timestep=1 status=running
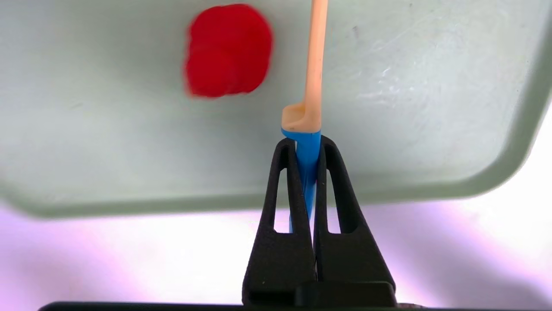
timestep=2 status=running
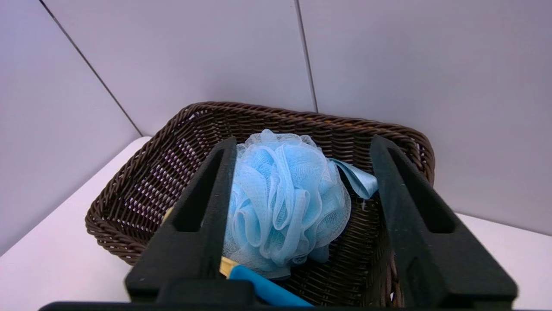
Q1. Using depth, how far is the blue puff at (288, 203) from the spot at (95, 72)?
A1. 44.2 centimeters

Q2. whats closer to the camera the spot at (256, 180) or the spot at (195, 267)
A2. the spot at (195, 267)

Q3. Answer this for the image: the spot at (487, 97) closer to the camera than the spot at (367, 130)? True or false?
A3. true

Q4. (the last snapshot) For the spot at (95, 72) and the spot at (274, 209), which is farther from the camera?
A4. the spot at (95, 72)

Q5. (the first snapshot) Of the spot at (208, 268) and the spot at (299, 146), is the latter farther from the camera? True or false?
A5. false

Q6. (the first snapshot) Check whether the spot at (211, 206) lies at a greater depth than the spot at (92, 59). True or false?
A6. true

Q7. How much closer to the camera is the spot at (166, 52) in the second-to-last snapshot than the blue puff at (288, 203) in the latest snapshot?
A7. 5.4 centimeters

